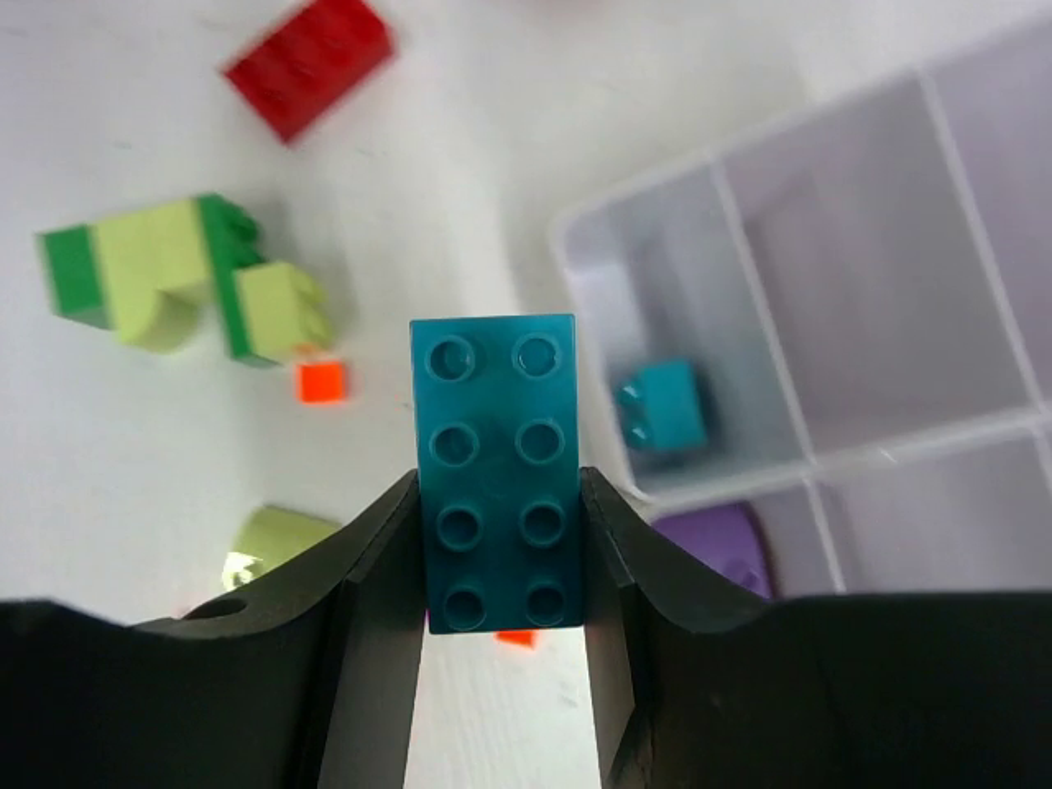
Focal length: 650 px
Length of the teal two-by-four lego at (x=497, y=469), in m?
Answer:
Approx. 0.061 m
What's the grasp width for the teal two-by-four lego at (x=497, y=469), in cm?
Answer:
Approx. 3.0 cm
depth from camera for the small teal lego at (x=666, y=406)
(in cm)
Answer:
Approx. 23.6 cm
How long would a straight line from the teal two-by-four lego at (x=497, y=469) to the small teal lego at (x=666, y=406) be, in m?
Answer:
Approx. 0.124 m
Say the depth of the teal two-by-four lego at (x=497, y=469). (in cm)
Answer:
Approx. 12.5 cm
